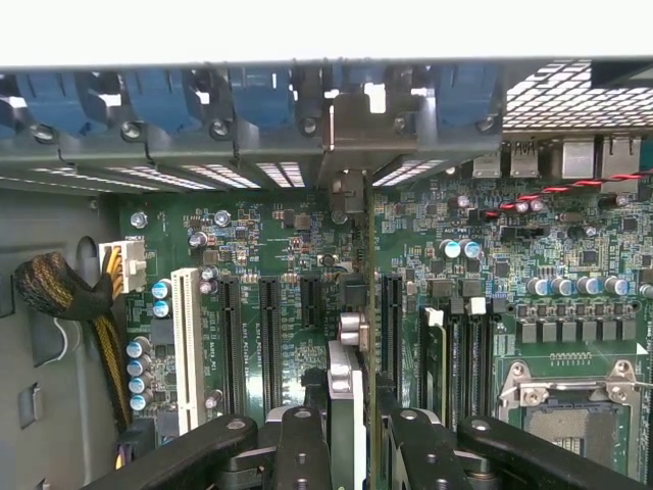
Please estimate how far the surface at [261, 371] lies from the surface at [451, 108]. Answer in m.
Somewhere around 0.166 meters.
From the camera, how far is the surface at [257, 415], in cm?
Maybe 21.0 centimeters.
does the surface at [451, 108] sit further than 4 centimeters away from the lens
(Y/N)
Y
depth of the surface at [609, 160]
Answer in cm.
The depth is 17.5 centimeters.
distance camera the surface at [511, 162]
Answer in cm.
Its depth is about 18.9 centimeters.
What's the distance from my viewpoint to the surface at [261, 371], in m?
Estimated at 0.208 meters.
